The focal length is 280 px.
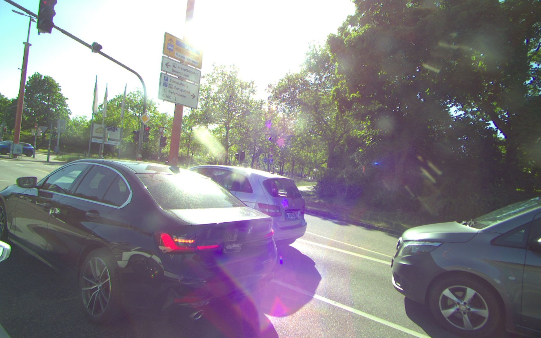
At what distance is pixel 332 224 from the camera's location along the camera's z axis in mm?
10861

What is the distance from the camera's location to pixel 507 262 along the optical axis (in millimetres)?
3008

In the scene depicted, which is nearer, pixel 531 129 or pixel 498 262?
pixel 498 262

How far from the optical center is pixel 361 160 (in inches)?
699

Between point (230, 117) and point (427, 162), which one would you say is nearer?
point (427, 162)

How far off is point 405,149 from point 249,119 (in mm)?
24426

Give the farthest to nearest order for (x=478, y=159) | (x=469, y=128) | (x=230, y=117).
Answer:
1. (x=230, y=117)
2. (x=478, y=159)
3. (x=469, y=128)

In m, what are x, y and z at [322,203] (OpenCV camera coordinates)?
(2.88, 1.50, 15.91)

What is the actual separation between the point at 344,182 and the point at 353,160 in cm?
776

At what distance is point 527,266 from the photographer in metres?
2.99

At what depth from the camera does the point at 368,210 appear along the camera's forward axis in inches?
546

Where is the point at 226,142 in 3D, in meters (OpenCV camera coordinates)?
(-5.69, -4.12, 35.39)

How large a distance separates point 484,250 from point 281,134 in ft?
97.6

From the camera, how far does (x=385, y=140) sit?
12999 millimetres

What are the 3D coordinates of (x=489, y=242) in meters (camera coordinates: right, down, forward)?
(2.50, 0.72, 3.20)

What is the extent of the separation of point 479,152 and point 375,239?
10.8 meters

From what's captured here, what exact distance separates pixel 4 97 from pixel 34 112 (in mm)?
24079

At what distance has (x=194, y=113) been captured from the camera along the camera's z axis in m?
36.5

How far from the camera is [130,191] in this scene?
2.83m

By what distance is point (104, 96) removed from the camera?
36.1 m

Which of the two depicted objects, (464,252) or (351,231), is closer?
(464,252)

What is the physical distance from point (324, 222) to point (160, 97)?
8.88 meters

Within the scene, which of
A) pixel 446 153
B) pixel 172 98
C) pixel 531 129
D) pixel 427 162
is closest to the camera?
pixel 531 129
